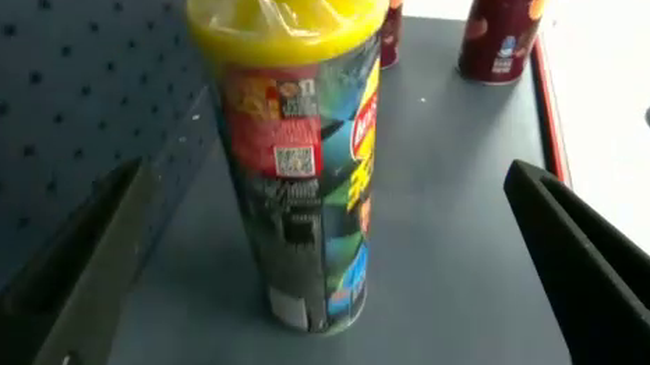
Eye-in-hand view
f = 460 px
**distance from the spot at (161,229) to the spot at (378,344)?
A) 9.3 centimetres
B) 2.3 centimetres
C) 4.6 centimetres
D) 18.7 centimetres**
D

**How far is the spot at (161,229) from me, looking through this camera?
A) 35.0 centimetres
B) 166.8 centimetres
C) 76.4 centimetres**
A

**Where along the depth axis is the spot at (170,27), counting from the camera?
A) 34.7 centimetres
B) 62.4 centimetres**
A

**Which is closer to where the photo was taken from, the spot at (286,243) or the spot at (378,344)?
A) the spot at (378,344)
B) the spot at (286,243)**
B

